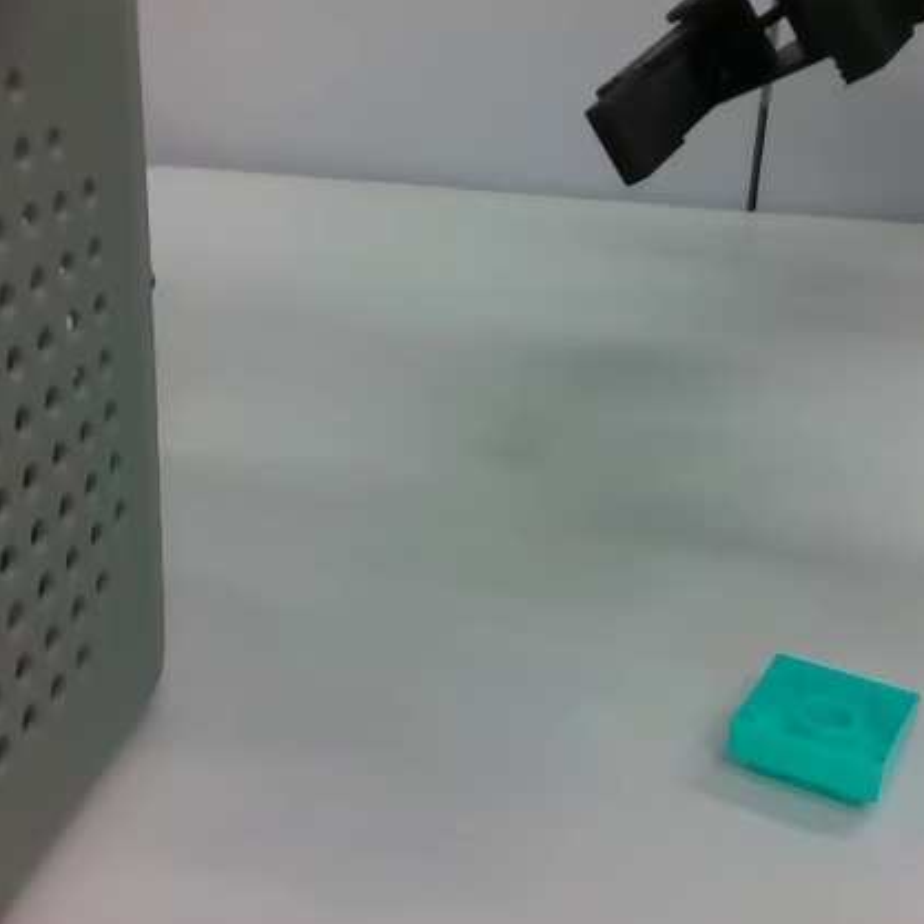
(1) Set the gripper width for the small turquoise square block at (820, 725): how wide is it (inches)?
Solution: 1.2 in
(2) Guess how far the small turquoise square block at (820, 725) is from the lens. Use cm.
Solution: 28.3 cm
